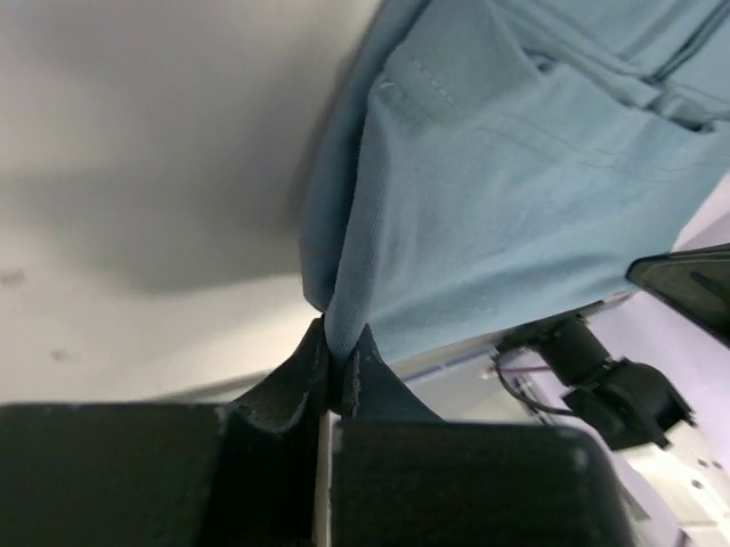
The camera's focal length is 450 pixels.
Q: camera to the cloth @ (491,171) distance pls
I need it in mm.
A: approximately 150 mm
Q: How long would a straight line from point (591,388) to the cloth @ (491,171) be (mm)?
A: approximately 397 mm
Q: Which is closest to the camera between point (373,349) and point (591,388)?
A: point (373,349)
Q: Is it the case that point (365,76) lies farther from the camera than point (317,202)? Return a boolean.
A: false
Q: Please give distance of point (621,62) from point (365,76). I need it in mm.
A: approximately 93 mm
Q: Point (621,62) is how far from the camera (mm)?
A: approximately 141 mm
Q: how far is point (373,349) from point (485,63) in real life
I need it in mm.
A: approximately 78 mm
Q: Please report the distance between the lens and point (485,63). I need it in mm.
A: approximately 113 mm
